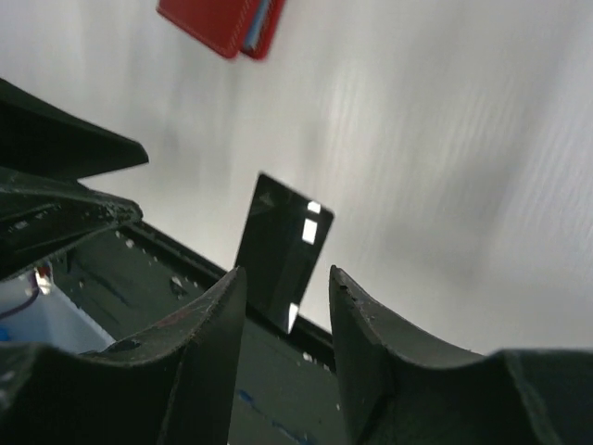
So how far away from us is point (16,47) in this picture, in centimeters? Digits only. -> 35.9
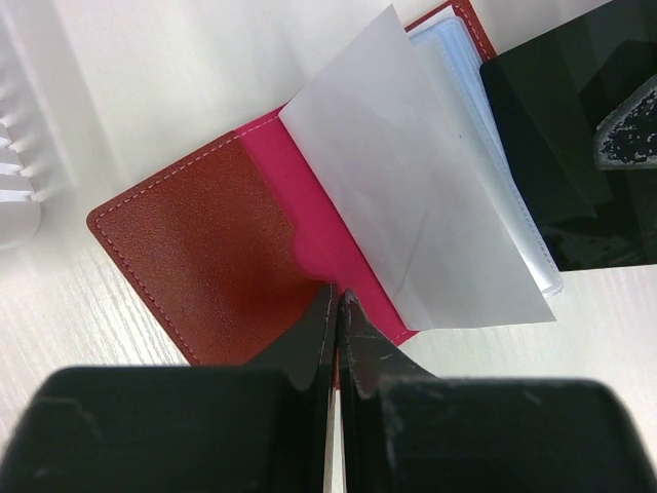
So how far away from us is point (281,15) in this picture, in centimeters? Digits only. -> 14.8
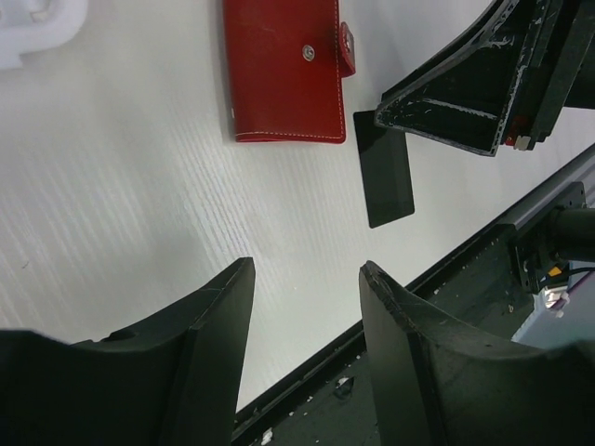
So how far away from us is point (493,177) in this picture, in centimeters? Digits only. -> 36.9
